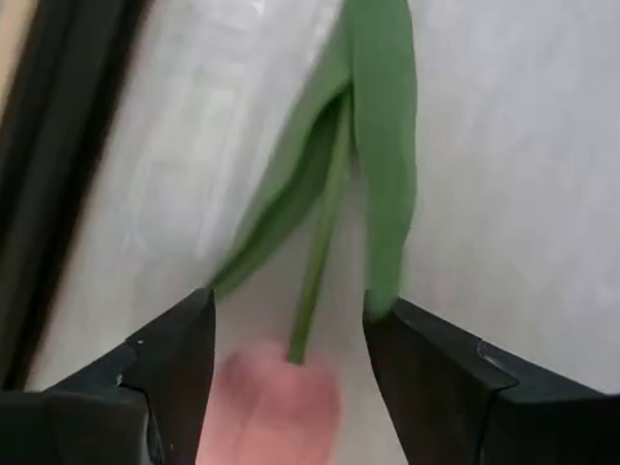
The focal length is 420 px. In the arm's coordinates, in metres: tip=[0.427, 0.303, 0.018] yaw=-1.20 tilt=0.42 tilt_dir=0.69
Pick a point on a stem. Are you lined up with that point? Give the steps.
Stem: pixel (340, 155)
Going straight down, the gripper lands at: (291, 304)
Error right in the picture: about 0.014 m
Error up in the picture: about 0.042 m
Picture right, in the arm's axes = (cos(yaw), sin(yaw)) = (cos(-1.20), sin(-1.20)) = (0.362, -0.932)
Picture up, in the arm's axes = (-sin(yaw), cos(yaw)) = (0.932, 0.362)
Move = error right * picture right + error up * picture up = 0.014 * (0.362, -0.932) + 0.042 * (0.932, 0.362) = (0.044, 0.002) m
Target = tip + move = (0.427, 0.303) + (0.044, 0.002) = (0.471, 0.305) m
Distance to move = sqrt(0.044^2 + 0.002^2) = 0.044 m
Lined up (within 0.02 m)? 0.044 >= 0.02, so no
